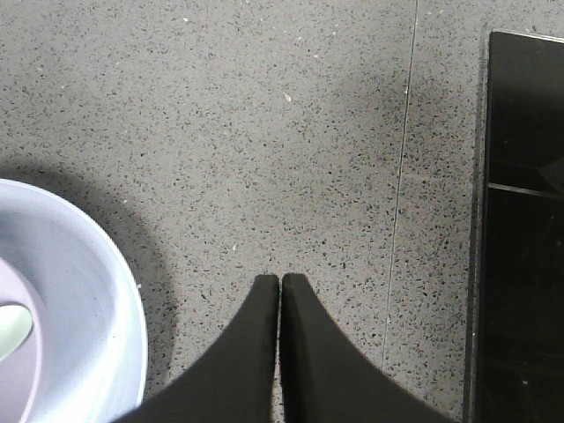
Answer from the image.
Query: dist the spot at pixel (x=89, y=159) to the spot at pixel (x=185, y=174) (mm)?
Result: About 70 millimeters.
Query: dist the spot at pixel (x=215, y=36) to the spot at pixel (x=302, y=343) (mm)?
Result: About 315 millimeters.
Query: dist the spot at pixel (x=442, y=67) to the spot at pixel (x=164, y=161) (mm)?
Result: About 230 millimeters.
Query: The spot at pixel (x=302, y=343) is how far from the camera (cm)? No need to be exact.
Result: 8 centimeters from the camera.
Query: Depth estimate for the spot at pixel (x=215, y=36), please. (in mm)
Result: 350 millimeters.
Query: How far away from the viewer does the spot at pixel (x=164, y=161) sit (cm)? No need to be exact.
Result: Depth: 32 centimeters.
